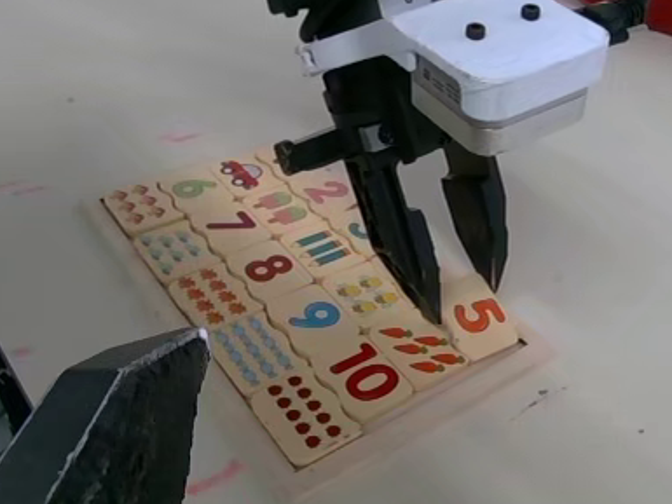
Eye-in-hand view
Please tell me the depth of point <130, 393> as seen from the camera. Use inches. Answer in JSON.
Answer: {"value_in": 2.9}
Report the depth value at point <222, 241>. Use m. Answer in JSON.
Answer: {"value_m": 0.328}
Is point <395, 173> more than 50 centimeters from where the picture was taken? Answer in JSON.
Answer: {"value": false}
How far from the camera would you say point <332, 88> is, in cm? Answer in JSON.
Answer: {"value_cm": 25.6}
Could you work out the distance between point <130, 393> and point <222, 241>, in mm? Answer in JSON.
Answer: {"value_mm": 256}
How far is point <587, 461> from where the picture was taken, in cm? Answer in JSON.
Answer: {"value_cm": 23.8}
